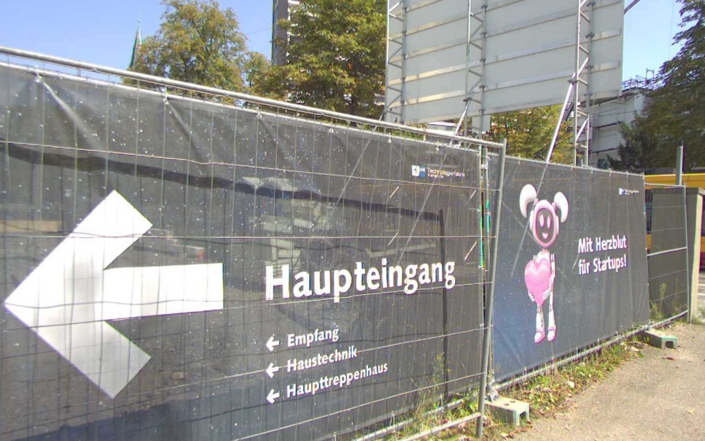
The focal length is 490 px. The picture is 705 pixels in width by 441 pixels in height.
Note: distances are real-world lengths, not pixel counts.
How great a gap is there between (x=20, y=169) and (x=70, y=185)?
0.60ft

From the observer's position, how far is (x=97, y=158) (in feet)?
6.61

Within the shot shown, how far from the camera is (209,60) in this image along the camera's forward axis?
223 centimetres

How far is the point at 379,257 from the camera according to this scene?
3076 millimetres

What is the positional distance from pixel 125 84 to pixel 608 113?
4558 centimetres

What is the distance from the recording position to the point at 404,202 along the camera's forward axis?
3.18m

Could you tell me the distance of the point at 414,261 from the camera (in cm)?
325

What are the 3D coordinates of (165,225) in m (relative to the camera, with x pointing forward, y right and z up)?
(2.20, -0.83, -0.02)

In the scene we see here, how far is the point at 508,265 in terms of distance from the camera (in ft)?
13.2

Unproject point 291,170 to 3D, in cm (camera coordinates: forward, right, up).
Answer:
(263, -33, 25)

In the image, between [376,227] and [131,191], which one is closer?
[131,191]

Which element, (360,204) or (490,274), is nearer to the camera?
(360,204)

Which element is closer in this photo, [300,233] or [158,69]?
[158,69]

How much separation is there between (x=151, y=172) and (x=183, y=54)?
0.53 metres

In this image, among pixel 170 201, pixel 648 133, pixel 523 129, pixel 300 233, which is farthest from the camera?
pixel 523 129

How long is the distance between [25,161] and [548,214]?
3.97 meters

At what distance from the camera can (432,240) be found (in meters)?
3.35

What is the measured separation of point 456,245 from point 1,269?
270 cm

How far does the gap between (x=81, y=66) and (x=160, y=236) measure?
0.69 meters

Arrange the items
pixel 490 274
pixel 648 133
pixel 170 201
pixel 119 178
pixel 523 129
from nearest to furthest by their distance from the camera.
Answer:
pixel 119 178
pixel 170 201
pixel 490 274
pixel 648 133
pixel 523 129

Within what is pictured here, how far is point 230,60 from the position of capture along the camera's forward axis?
2.32 metres

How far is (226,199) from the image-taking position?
2.41m

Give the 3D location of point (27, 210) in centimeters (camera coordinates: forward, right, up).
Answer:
(185, -122, 4)
